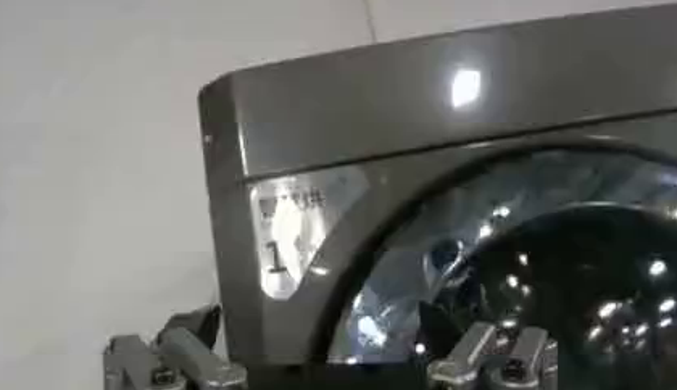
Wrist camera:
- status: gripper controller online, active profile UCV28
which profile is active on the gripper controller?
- the active profile is UCV28.
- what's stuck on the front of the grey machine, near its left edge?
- a shiny silvery sticker
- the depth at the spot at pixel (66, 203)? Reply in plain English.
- 4.3 ft from the camera.
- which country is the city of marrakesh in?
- marrakesh is in morocco.
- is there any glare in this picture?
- yes, there are bright reflections on the shiny surfaces.
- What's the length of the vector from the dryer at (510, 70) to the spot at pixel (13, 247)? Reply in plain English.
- I'd say 4.0 ft.
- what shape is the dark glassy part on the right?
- it looks round, though only part of it is in view.
